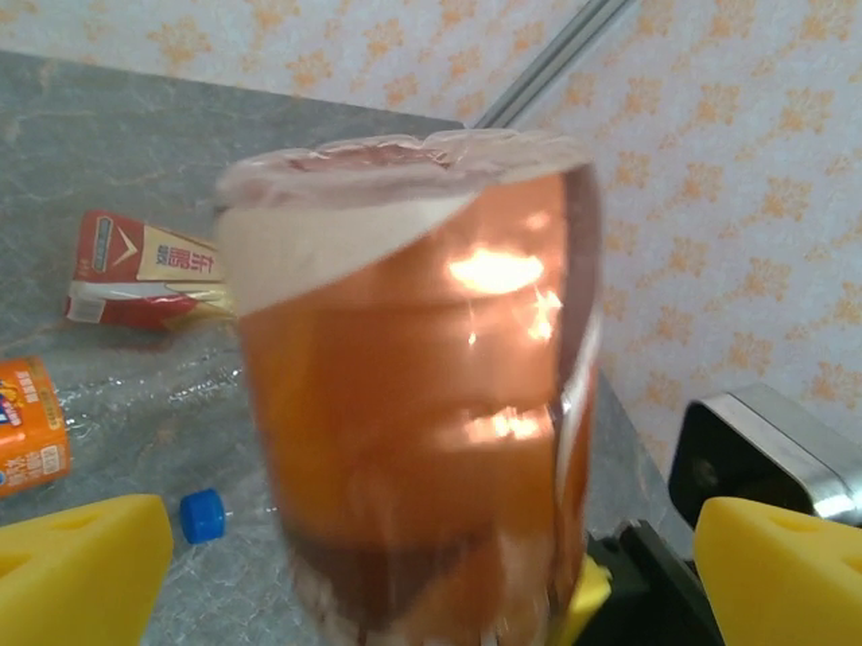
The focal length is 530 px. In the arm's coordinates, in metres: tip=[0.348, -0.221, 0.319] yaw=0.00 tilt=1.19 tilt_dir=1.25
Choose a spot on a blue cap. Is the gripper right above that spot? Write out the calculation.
Blue cap: pixel (202, 510)
Where the gripper would land: (101, 645)
Offset right in the picture ≈ 0.025 m
Offset up in the picture ≈ 0.067 m
Picture right, in the arm's axes = (cos(yaw), sin(yaw)) = (cos(0.00), sin(0.00)) = (1.000, 0.000)
Picture up, in the arm's axes = (-sin(yaw), cos(yaw)) = (0.000, 1.000)
Move = offset right × picture right + offset up × picture up = 0.025 × (1.000, 0.000) + 0.067 × (0.000, 1.000) = (0.025, 0.067) m
Target = tip + move = (0.348, -0.221) + (0.025, 0.067) = (0.373, -0.154) m
Distance to move = √(0.025² + 0.067²) = 0.072 m
Lined up (within 0.02 m)? 0.072 ≥ 0.02, so no
